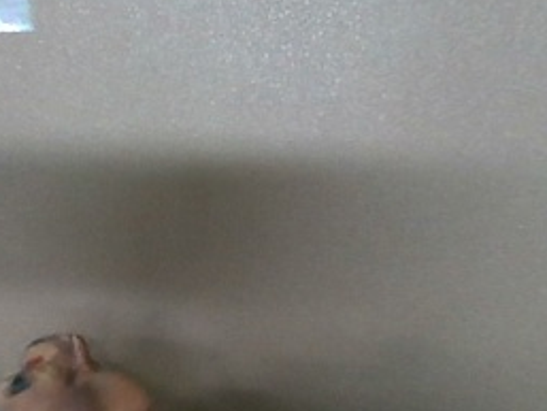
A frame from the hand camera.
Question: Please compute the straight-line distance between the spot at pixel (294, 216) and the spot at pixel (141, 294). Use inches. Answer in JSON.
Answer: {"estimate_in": 1.5}

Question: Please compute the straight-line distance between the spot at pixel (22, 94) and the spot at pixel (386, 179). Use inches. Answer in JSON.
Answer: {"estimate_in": 3.3}

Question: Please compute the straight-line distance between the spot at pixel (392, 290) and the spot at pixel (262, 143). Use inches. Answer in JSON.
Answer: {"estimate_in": 1.7}

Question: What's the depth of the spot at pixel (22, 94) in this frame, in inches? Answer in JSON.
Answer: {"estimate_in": 7.0}

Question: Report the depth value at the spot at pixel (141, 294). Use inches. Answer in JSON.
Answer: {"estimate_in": 7.4}

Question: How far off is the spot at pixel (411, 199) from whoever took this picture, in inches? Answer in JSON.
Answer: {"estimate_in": 7.5}

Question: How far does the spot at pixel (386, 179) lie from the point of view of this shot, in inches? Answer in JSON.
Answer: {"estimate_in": 7.4}

